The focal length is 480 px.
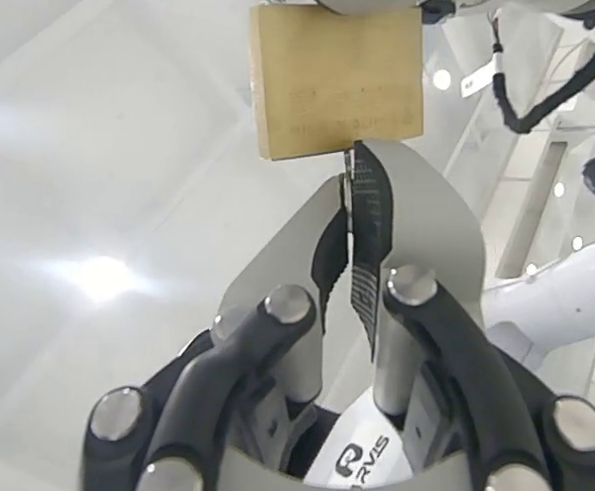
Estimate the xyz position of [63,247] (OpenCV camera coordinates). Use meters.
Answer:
(-1.933, 0.001, 4.086)

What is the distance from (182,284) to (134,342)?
68.5cm

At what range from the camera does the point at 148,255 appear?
4544mm

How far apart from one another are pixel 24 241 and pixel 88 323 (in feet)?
3.029

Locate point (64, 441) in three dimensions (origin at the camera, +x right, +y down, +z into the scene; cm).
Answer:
(-199.0, 168.3, 439.7)

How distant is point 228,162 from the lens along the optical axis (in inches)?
186.37

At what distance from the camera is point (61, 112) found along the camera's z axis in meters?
3.805

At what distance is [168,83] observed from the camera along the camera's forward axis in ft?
13.800

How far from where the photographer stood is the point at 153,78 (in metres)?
4.129

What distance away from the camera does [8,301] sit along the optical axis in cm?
391.4

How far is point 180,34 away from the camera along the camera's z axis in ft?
13.520

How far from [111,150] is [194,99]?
2.947 feet

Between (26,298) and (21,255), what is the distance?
35.7 cm

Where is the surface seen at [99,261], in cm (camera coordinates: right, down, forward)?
(-170.6, 11.8, 429.3)

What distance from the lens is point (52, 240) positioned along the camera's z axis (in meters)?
4.019

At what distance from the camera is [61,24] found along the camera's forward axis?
3.618 m
